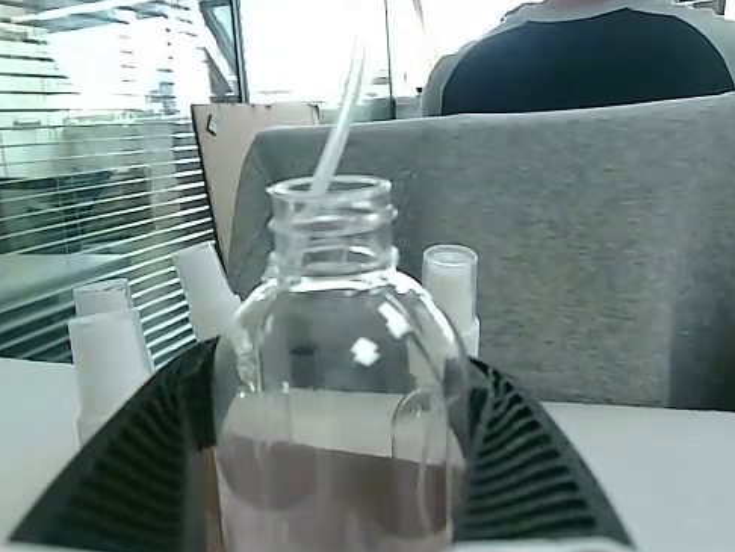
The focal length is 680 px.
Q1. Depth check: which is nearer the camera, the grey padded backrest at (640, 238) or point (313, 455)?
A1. point (313, 455)

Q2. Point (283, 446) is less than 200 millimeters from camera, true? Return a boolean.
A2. true

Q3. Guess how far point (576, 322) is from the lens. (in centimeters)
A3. 52.6

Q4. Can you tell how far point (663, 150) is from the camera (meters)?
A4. 0.477

